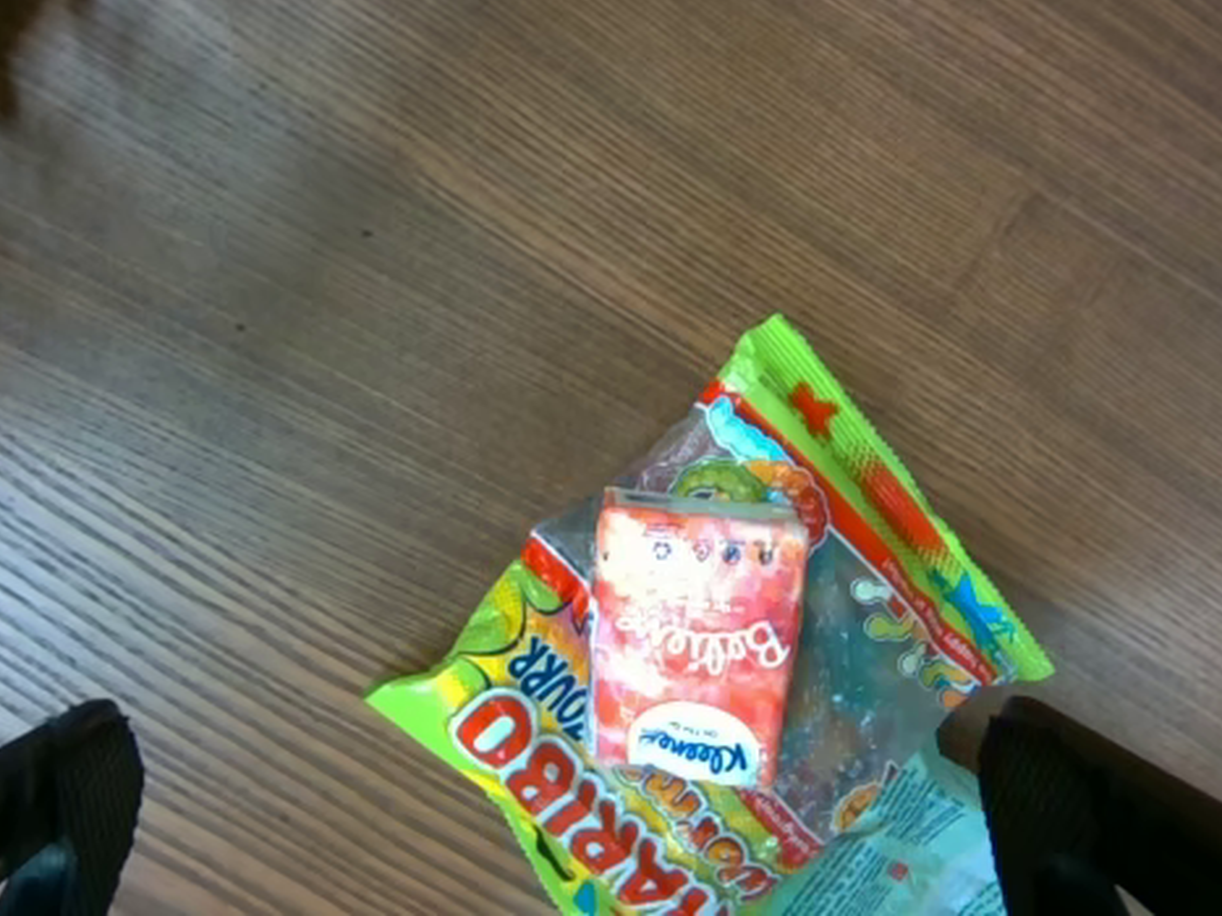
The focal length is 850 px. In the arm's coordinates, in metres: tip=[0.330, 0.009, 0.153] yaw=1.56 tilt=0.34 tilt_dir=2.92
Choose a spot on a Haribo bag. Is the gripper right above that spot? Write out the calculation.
Haribo bag: at (647, 841)
Spot straight below the gripper: (524, 488)
Offset right in the picture ≈ 0.036 m
Offset up in the picture ≈ -0.102 m
Picture right, in the arm's axes = (cos(yaw), sin(yaw)) = (cos(1.56), sin(1.56)) = (0.011, 1.000)
Picture up, in the arm's axes = (-sin(yaw), cos(yaw)) = (-1.000, 0.011)
Move = offset right * picture right + offset up * picture up = 0.036 * (0.011, 1.000) + (-0.102) * (-1.000, 0.011) = (0.102, 0.035) m
New position = tip + move = (0.330, 0.009) + (0.102, 0.035) = (0.432, 0.044) m
Distance to move = sqrt(0.102^2 + 0.035^2) = 0.108 m
Lined up (within 0.02 m)? 0.108 >= 0.02, so no
